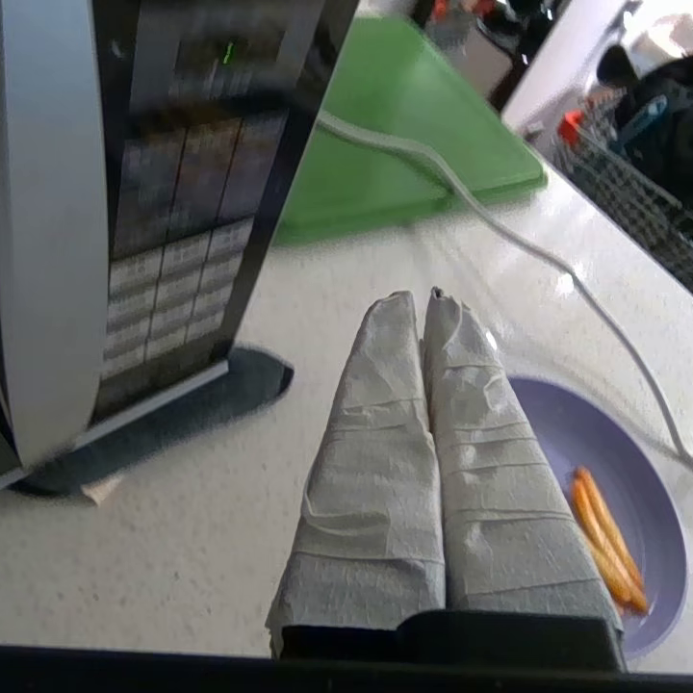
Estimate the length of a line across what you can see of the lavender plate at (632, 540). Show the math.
Real size: about 16.8 cm
Edge pixels: (571, 392), (670, 630)
Size in the image = sqrt((670 - 571)^2 + (630 - 392)^2) = 258 px
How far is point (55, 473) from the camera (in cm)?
31.7
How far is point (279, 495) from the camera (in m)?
0.368
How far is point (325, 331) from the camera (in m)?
0.453
